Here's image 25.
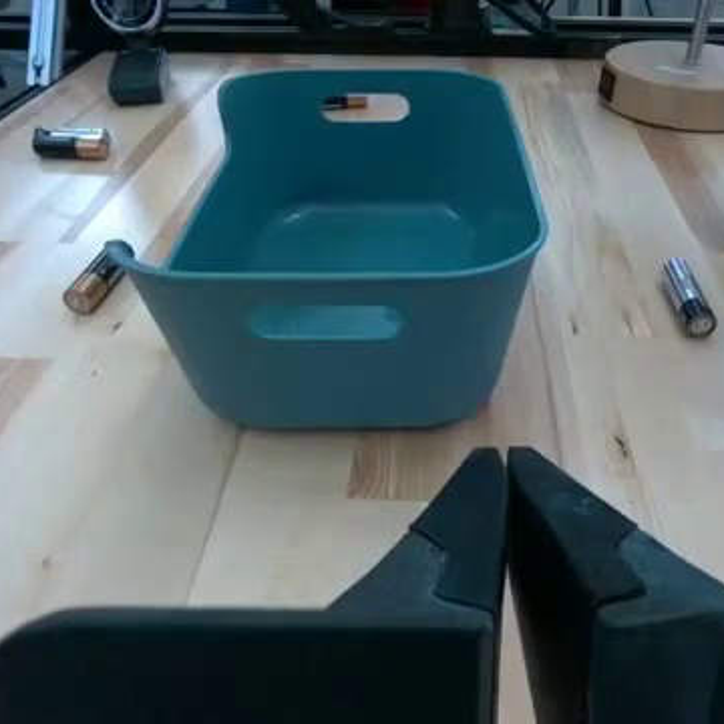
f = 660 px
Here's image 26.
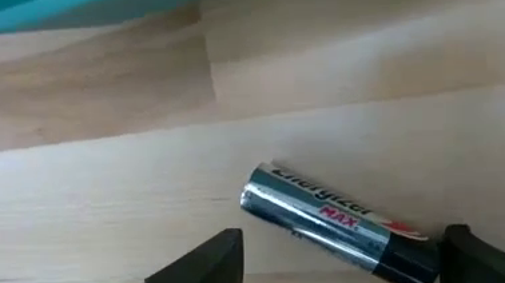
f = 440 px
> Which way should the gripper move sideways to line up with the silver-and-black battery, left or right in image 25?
Right.
